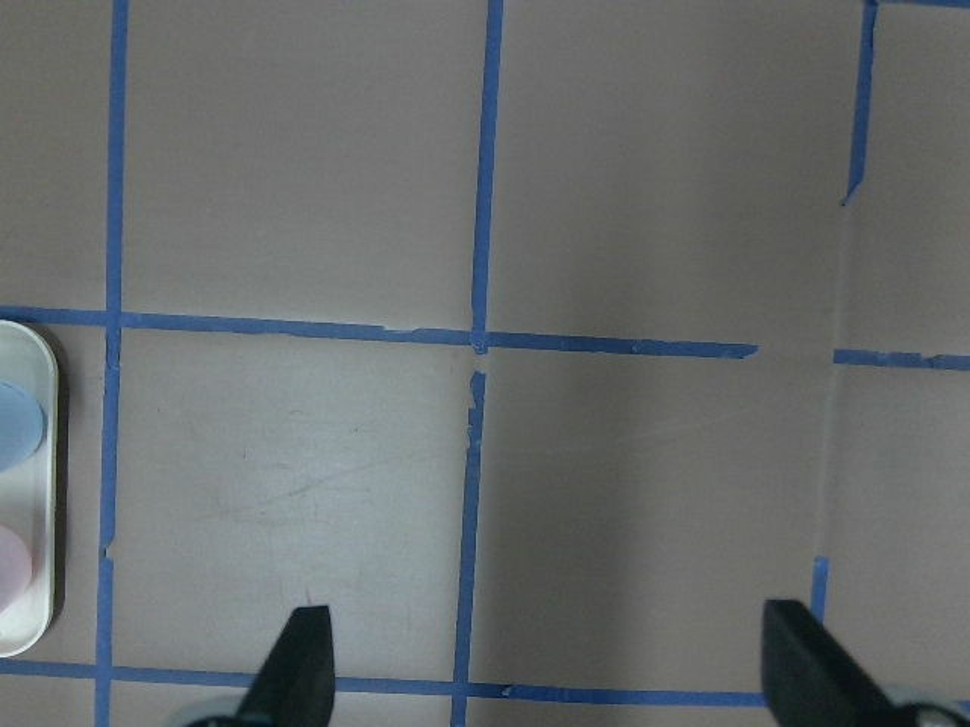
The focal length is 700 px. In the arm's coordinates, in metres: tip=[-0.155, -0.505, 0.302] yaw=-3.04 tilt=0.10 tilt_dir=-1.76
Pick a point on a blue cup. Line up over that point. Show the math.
Blue cup: pixel (21, 415)
Going straight down, the gripper lands at: (498, 445)
Error right in the picture: about -0.301 m
Error up in the picture: about 0.030 m
Picture right, in the arm's axes = (cos(yaw), sin(yaw)) = (cos(-3.04), sin(-3.04)) = (-0.995, -0.101)
Picture up, in the arm's axes = (-sin(yaw), cos(yaw)) = (0.101, -0.995)
Move = error right * picture right + error up * picture up = -0.301 * (-0.995, -0.101) + 0.030 * (0.101, -0.995) = (0.303, 0.001) m
New position = tip + move = (-0.155, -0.505) + (0.303, 0.001) = (0.148, -0.504) m
Length of the move = sqrt(0.303^2 + 0.001^2) = 0.303 m
Lined up before moving (within 0.02 m)? 0.303 >= 0.02, so no
